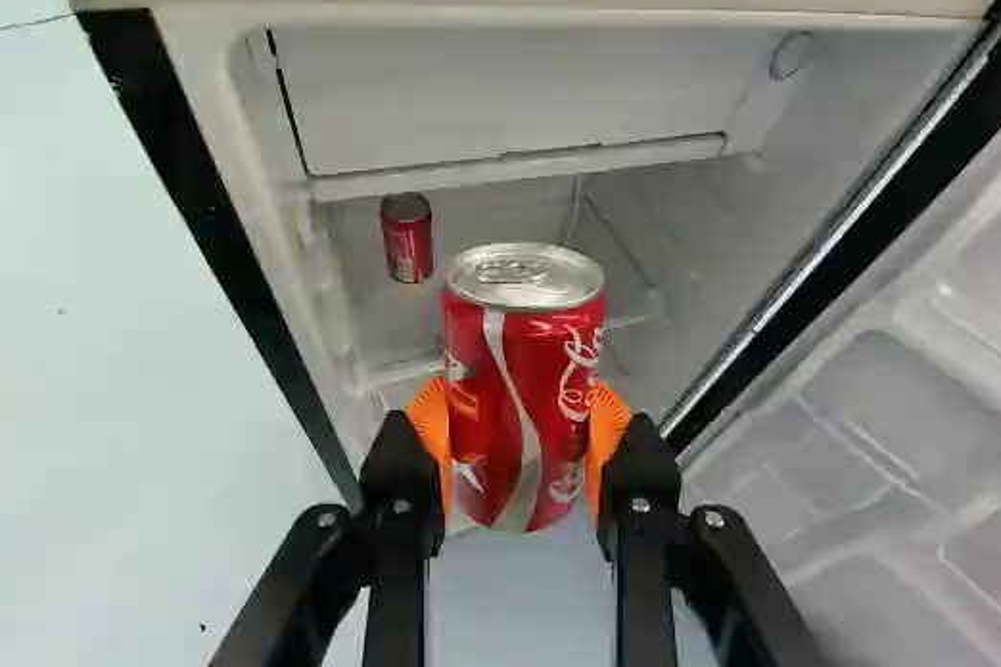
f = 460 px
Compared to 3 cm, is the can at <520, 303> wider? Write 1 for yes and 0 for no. 1
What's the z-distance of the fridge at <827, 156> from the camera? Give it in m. Looks like 0.360 m.
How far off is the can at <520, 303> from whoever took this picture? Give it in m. 0.145 m or so.
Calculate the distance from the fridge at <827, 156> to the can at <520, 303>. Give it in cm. Estimated: 34.5 cm.
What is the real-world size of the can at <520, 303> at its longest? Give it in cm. Best guess, 11.3 cm.
